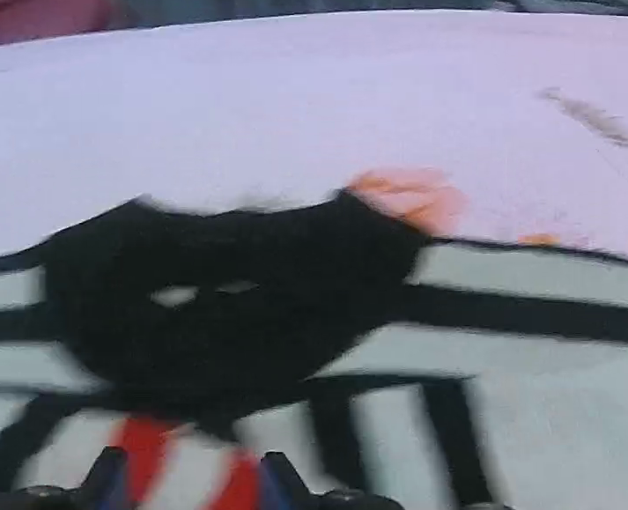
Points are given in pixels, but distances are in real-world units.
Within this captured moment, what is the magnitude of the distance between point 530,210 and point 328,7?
1259 mm

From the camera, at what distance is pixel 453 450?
19.0 cm

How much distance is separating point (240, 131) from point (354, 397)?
0.18 meters

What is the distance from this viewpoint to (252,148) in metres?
0.33

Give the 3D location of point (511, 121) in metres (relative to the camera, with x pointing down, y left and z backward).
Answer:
(-0.071, -0.106, -0.333)

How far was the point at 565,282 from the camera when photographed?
24.2 centimetres

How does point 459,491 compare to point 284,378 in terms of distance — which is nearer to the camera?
point 459,491

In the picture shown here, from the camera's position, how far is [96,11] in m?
1.40

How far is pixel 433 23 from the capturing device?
430mm

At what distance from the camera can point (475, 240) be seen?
0.26m

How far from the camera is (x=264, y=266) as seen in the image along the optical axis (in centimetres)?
25.9

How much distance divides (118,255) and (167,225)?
2.6cm

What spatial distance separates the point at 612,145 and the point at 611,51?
0.11 m

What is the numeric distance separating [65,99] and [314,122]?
0.556ft

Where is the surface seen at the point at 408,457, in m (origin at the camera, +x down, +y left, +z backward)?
(0.060, -0.030, -0.189)

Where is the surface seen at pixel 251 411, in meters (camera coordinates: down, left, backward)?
(0.051, 0.020, -0.210)

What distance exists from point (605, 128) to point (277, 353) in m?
0.22

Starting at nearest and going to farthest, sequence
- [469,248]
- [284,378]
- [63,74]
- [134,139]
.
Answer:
[284,378]
[469,248]
[134,139]
[63,74]

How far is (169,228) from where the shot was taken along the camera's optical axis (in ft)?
0.92

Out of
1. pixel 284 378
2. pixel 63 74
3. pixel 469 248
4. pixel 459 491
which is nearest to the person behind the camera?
pixel 459 491

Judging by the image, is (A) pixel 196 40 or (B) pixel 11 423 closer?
(B) pixel 11 423

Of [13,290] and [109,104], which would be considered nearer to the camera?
[13,290]

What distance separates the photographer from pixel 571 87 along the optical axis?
14.06 inches
